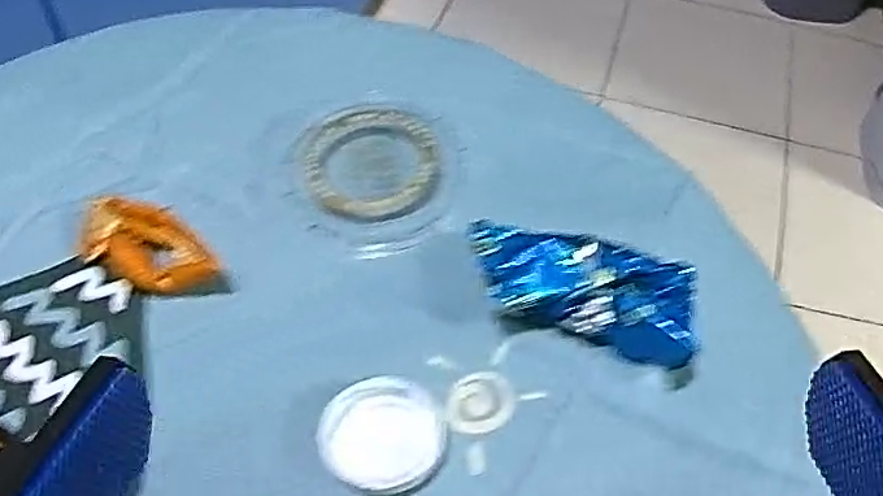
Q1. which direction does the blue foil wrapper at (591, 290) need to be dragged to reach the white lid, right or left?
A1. Left.

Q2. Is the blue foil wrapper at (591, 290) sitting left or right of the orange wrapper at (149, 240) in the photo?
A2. Right.

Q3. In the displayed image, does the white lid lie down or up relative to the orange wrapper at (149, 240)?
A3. Down.

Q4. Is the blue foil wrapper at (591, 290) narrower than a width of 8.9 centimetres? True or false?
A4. True.

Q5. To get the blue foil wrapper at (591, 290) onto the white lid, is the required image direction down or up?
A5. Down.

